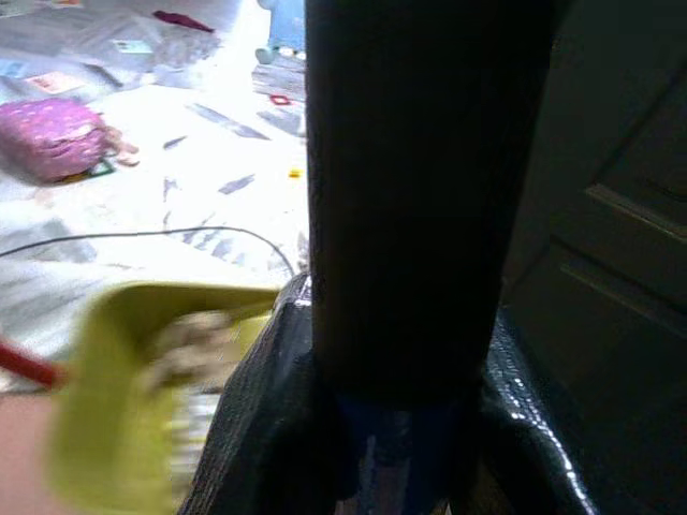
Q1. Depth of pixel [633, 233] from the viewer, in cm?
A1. about 49.8 centimetres

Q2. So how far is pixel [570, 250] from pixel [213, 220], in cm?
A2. about 88.9 centimetres

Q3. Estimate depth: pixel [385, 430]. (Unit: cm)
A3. about 6.1 centimetres

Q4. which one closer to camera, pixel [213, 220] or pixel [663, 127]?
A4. pixel [663, 127]

